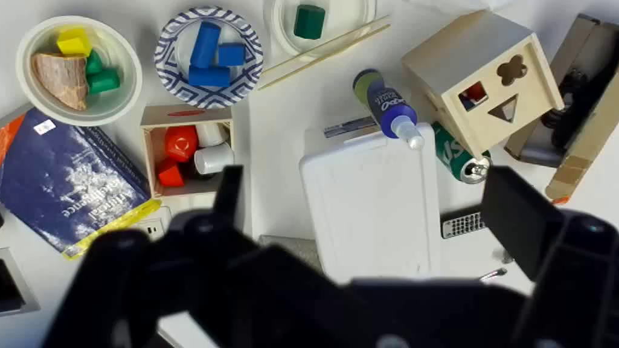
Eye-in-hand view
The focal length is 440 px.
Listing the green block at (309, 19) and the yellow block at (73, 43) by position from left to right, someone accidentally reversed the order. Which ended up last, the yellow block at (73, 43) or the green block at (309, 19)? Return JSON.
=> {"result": "the yellow block"}
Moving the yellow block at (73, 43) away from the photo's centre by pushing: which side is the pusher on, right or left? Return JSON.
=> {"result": "right"}
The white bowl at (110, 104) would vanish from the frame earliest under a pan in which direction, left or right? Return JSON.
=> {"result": "right"}
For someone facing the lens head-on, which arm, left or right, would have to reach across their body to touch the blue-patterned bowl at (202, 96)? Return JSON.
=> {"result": "left"}
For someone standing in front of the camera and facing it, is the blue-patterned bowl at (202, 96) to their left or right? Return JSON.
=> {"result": "right"}
